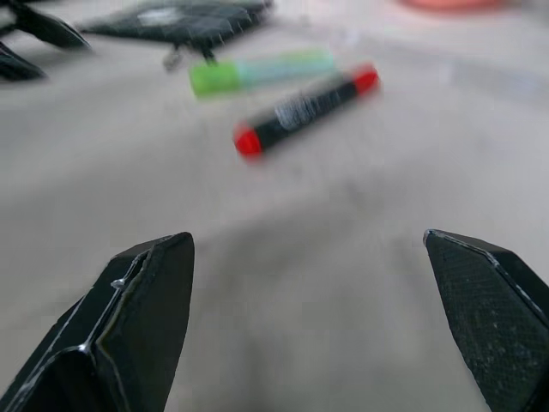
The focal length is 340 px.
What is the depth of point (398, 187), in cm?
15.2
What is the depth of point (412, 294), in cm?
10.8
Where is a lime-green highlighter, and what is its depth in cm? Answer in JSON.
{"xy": [224, 76], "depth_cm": 24.3}
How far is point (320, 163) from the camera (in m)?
0.170
